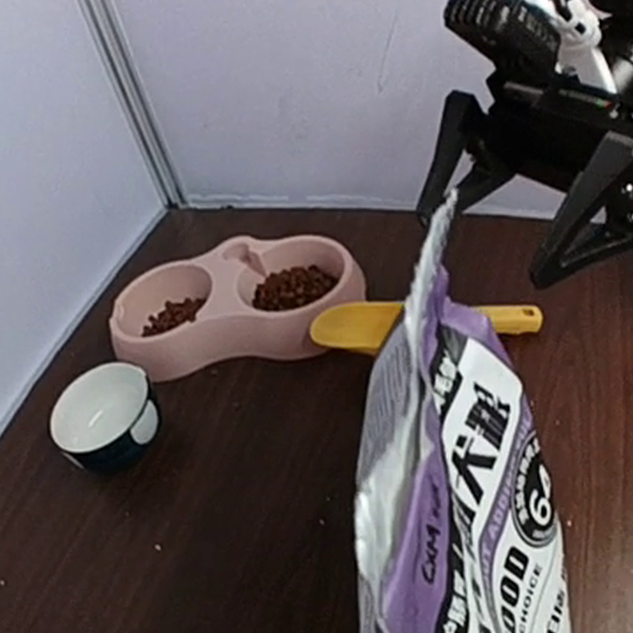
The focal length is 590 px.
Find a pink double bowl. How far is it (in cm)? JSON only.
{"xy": [228, 328], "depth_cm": 62.2}
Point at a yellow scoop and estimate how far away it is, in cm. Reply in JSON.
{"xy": [357, 328], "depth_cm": 56.9}
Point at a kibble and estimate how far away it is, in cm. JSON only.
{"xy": [295, 288], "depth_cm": 65.9}
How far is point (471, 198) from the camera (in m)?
0.331
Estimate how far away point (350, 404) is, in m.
0.570
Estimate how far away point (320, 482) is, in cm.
51.9
